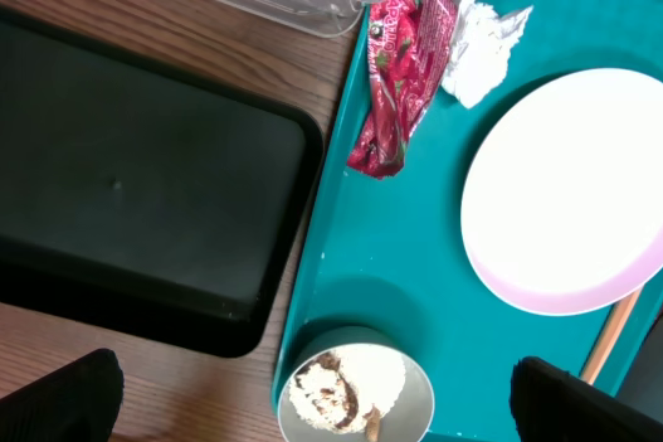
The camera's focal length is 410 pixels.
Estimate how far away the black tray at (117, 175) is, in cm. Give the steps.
Real size ≈ 19.4 cm
Edge pixels: (61, 315), (126, 52)
Size in pixels = √((126 - 61)² + (315 - 52)²) = 271 px
Distance from the camera = focal length · real size / size in pixels = 410 · 19.4 / 271 = 29.4 cm
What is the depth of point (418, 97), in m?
0.27
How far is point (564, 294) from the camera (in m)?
0.34
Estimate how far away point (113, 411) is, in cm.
9.3
